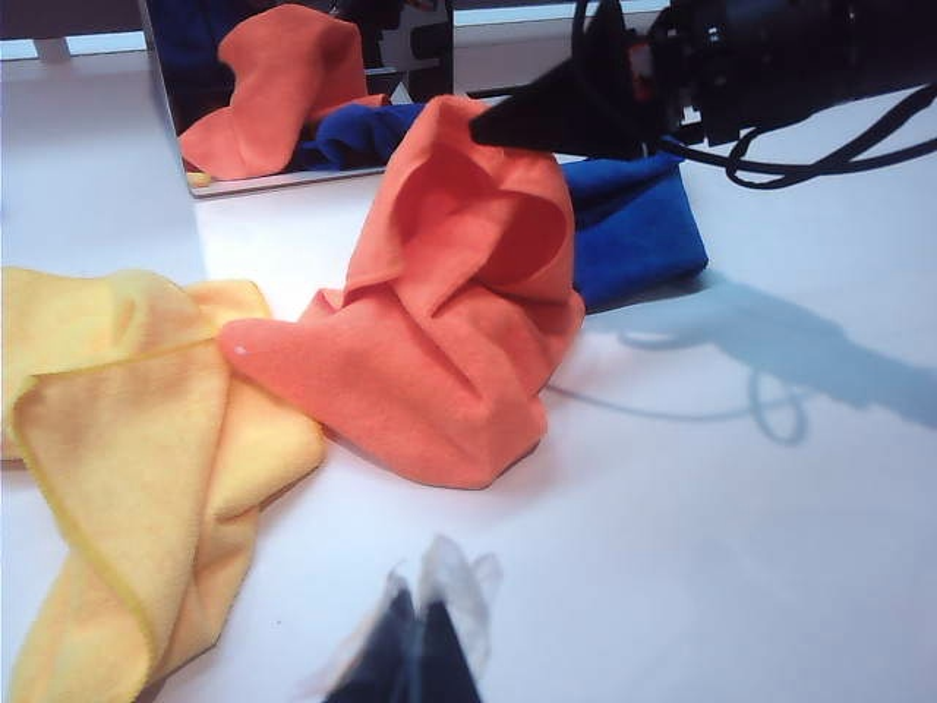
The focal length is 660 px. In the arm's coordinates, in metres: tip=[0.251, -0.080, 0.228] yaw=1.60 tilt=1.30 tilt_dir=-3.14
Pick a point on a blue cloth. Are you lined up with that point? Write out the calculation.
Blue cloth: at (356, 135)
Where the gripper would land if it went straight down: below the image
Offset right in the image ≈ -0.074 m
Offset up in the image ≈ 0.415 m
Image right, in the arm's axes = (cos(yaw), sin(yaw)) = (cos(1.60), sin(1.60)) = (-0.029, 1.000)
Image up, in the arm's axes = (-sin(yaw), cos(yaw)) = (-1.000, -0.029)
Move = offset right * image right + offset up * image up = -0.074 * (-0.029, 1.000) + 0.415 * (-1.000, -0.029) = (-0.413, -0.086) m
Goal = tip + move = (0.251, -0.080) + (-0.413, -0.086) = (-0.162, -0.166) m
Length of the move = sqrt((-0.413)^2 + (-0.086)^2) = 0.422 m
Lined up (within 0.02 m)? 0.422 >= 0.02, so no
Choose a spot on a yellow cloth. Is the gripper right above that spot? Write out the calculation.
Yellow cloth: at (154, 453)
Where the gripper would land if it went straight down: below the image
Offset right in the image ≈ -0.122 m
Offset up in the image ≈ 0.136 m
Image right, in the arm's axes = (cos(yaw), sin(yaw)) = (cos(1.60), sin(1.60)) = (-0.029, 1.000)
Image up, in the arm's axes = (-sin(yaw), cos(yaw)) = (-1.000, -0.029)
Move = offset right * image right + offset up * image up = -0.122 * (-0.029, 1.000) + 0.136 * (-1.000, -0.029) = (-0.132, -0.126) m
Goal = tip + move = (0.251, -0.080) + (-0.132, -0.126) = (0.119, -0.206) m
Length of the move = sqrt((-0.132)^2 + (-0.126)^2) = 0.182 m
Lined up (within 0.02 m)? 0.182 >= 0.02, so no
